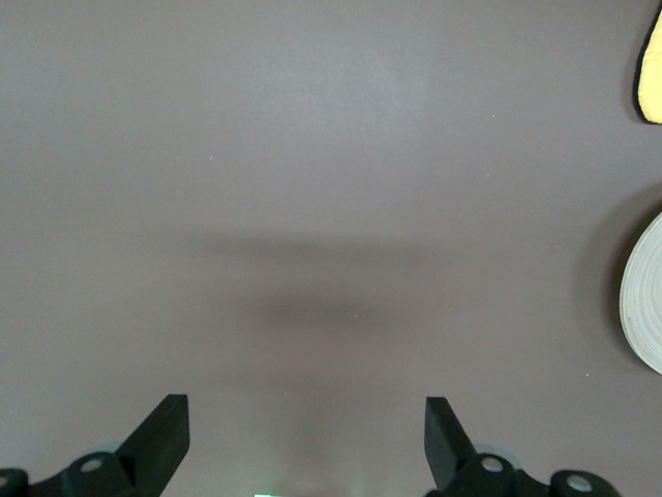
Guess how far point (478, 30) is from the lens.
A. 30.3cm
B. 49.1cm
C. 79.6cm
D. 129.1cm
B
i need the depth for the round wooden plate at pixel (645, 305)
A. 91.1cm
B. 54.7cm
B
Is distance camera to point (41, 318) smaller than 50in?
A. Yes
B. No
A
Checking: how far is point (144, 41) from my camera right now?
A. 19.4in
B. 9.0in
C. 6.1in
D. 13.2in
A
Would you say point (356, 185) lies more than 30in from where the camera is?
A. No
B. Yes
A
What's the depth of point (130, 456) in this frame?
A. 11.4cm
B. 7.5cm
A
